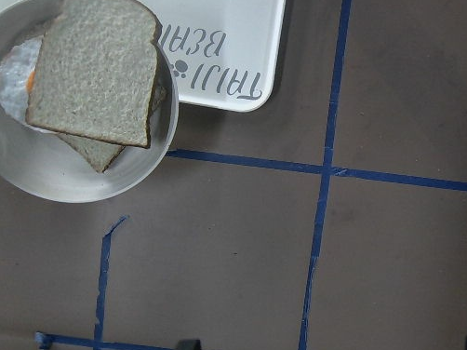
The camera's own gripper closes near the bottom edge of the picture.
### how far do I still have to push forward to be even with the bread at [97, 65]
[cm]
22.5 cm.

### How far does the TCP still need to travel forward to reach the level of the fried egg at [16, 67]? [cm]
23.9 cm.

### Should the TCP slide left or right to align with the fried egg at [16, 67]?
Left.

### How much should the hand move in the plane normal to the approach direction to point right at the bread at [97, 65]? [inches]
Left by 7.3 in / up by 5.5 in.

